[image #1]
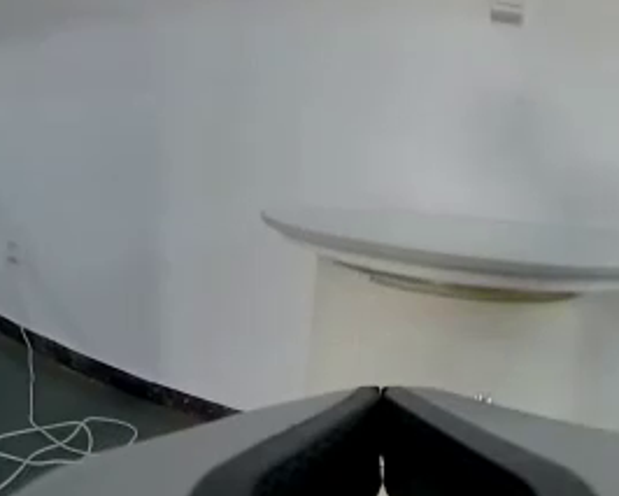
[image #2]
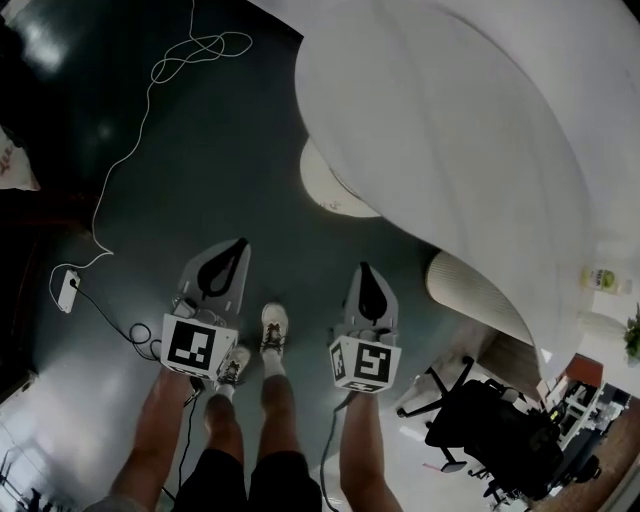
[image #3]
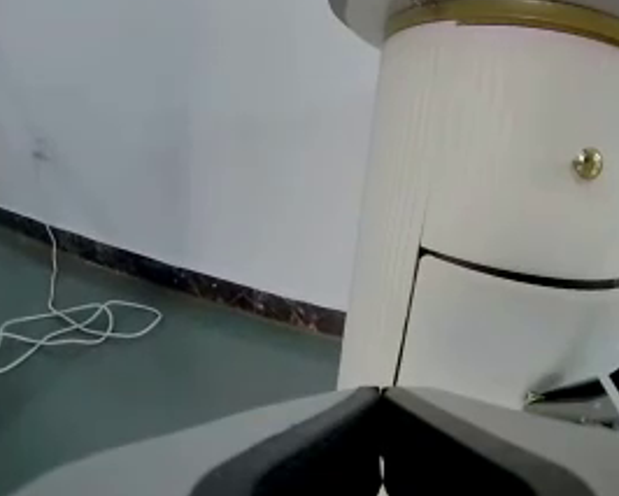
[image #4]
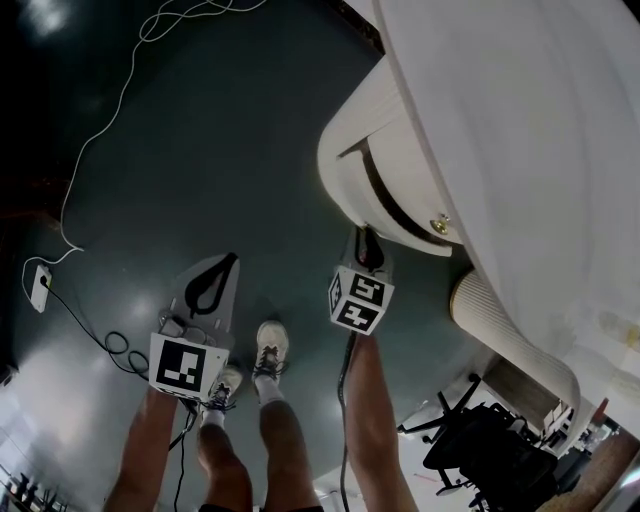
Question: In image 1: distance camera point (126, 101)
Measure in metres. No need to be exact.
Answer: Roughly 1.05 metres

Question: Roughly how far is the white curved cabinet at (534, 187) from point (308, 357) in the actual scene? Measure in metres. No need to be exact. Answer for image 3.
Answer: Roughly 0.77 metres

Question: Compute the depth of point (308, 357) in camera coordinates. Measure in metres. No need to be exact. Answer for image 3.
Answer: Roughly 0.92 metres

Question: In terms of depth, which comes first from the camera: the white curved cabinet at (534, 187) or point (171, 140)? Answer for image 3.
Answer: The white curved cabinet at (534, 187)

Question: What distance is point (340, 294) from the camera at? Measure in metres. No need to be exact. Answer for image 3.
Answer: Roughly 0.97 metres

